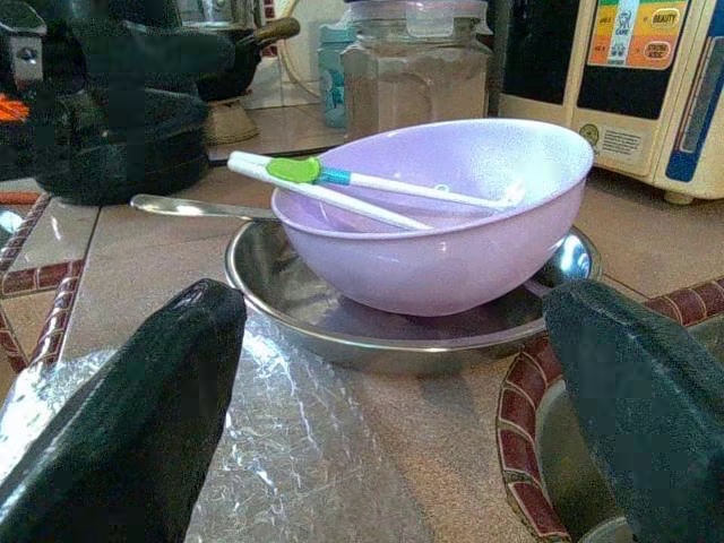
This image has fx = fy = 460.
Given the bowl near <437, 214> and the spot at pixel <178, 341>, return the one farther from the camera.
The bowl near <437, 214>
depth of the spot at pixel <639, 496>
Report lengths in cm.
7.0 centimeters
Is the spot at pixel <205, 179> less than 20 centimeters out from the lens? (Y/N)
N
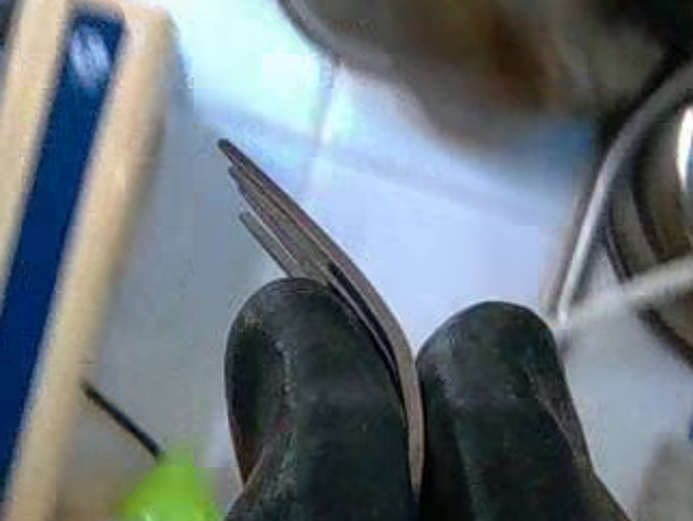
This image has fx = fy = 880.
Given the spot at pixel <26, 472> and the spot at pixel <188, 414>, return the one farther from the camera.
The spot at pixel <188, 414>
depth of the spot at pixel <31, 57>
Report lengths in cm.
28.2 centimeters
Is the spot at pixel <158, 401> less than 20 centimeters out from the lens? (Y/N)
N
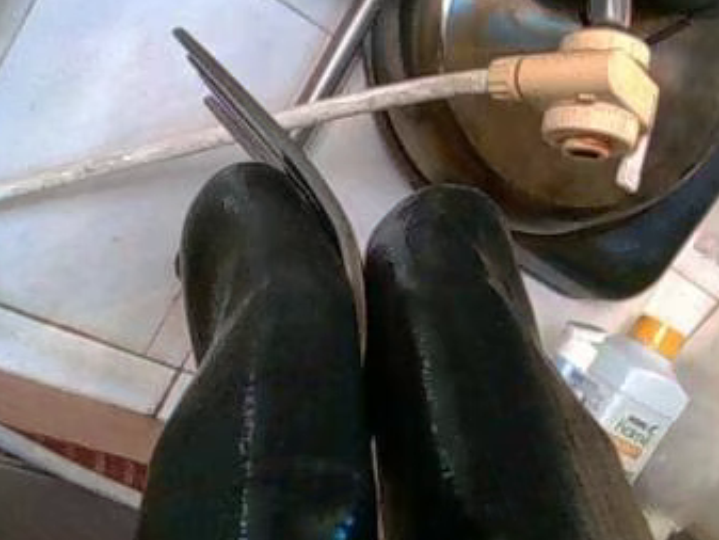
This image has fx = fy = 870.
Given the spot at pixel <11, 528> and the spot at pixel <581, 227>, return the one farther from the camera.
The spot at pixel <581, 227>
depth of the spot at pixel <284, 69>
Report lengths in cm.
53.0 centimeters
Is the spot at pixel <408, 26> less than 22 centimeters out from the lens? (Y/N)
N
